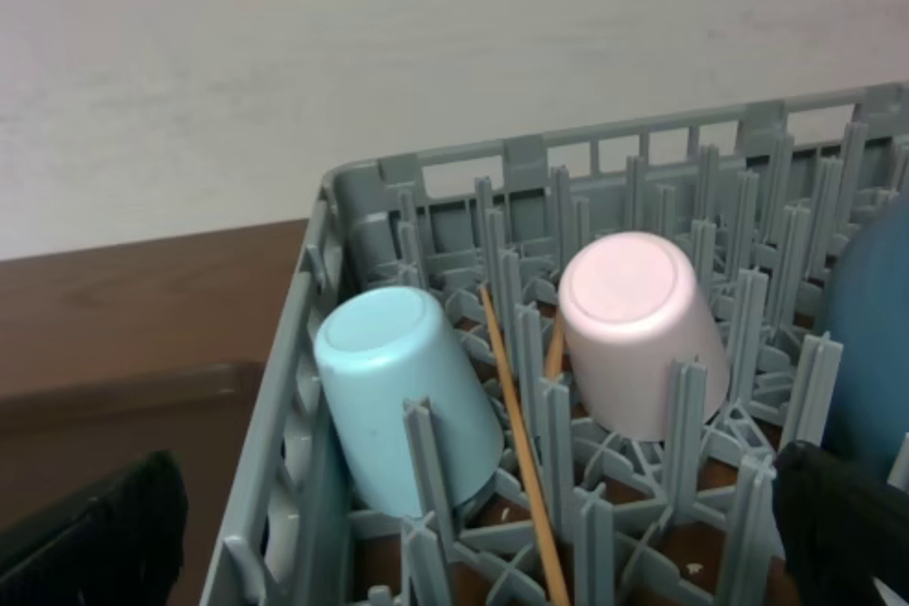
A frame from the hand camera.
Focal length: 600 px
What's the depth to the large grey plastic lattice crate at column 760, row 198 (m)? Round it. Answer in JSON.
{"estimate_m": 0.46}
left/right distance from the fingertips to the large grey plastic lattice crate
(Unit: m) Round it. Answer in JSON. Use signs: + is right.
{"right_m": 0.22}
